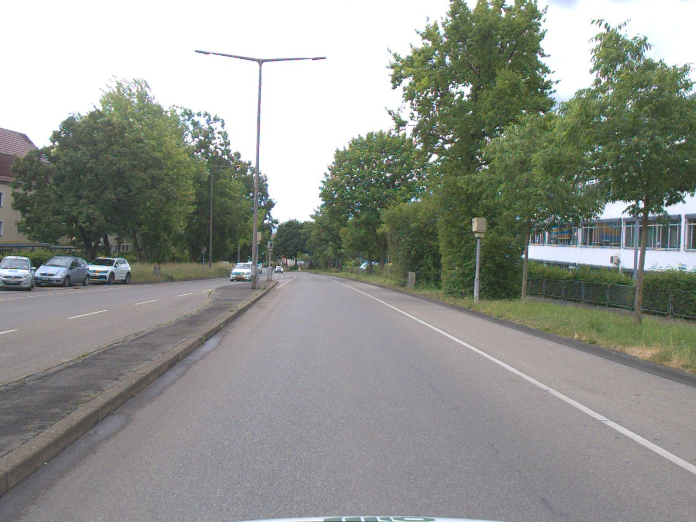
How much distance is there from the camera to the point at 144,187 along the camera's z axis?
4802cm

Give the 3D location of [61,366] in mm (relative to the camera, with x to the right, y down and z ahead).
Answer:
(-3798, 1327, 9294)

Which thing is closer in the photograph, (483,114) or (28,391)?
(28,391)

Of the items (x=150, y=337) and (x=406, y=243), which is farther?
(x=406, y=243)

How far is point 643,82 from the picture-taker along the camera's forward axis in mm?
14158

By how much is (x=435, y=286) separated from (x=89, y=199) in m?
24.5

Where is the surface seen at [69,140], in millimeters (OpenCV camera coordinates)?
(-18496, -7652, 46548)

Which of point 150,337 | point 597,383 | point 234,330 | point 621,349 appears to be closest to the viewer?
point 597,383

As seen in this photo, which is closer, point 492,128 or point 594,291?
point 492,128

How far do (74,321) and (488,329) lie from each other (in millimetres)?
10331

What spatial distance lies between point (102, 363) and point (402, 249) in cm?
3154

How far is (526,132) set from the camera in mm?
23744

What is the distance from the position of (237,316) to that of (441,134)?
62.1 ft

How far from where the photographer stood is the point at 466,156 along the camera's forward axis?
30.1 meters

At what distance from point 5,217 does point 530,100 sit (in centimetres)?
5896

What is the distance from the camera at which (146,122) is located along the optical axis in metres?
58.7

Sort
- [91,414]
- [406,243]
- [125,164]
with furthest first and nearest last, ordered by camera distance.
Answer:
[125,164] → [406,243] → [91,414]

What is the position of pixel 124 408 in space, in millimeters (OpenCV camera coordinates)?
(-2318, 1461, 7282)

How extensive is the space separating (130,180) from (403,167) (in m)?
27.1

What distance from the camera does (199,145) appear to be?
7871 cm

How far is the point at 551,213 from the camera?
2189cm

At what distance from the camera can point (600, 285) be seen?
1183 inches

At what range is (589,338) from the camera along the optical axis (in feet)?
43.2
